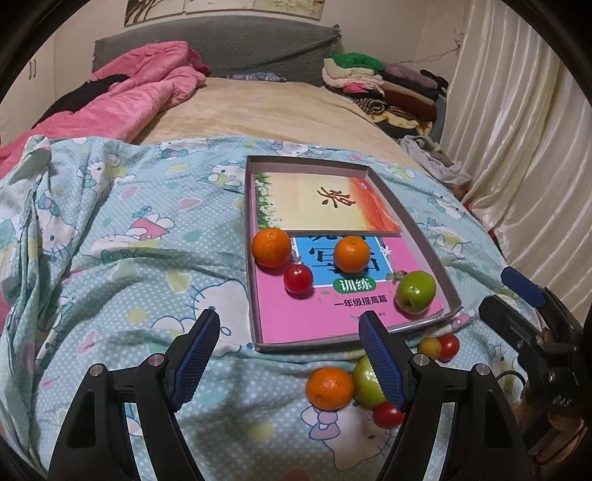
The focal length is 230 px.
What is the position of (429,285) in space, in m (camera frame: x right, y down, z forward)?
(0.142, 0.033, 0.203)

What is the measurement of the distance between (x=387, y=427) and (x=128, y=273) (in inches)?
11.24

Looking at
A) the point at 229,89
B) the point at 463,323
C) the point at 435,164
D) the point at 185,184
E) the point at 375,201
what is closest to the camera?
the point at 463,323

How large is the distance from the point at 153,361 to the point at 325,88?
2.071 m

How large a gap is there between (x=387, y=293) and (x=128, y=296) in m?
0.274

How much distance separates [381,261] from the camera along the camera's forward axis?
10.55 inches

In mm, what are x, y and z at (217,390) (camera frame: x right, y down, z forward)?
(-53, 98, 136)

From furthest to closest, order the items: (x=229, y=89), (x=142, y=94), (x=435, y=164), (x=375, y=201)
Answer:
1. (x=435, y=164)
2. (x=229, y=89)
3. (x=142, y=94)
4. (x=375, y=201)

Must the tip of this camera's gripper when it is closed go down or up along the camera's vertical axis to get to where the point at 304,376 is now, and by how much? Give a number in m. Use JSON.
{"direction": "down", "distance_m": 0.065}

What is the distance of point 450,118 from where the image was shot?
1200 millimetres

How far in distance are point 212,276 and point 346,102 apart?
1.137 metres

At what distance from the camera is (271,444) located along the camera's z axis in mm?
127

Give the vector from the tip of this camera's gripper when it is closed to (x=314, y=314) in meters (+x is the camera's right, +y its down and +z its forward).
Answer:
(0.022, 0.022, 0.077)

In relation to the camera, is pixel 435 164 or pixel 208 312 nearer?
pixel 208 312

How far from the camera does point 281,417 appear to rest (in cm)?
14.5

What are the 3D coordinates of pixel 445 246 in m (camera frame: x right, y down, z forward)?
(0.245, -0.011, 0.305)

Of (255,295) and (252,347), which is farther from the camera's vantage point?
(255,295)

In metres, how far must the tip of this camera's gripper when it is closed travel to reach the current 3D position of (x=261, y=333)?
0.066

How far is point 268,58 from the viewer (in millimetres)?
1313

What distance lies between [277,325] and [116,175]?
0.367 meters

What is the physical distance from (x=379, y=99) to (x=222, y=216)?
158.3 centimetres

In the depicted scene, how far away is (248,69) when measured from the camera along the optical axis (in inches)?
53.13

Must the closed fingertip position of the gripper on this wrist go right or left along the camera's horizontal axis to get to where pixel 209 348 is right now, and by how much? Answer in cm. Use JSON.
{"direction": "left", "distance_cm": 3.8}

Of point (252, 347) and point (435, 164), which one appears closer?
point (252, 347)

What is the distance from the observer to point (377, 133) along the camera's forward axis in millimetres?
711

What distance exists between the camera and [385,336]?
0.089m

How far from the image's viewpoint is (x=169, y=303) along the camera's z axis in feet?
0.632
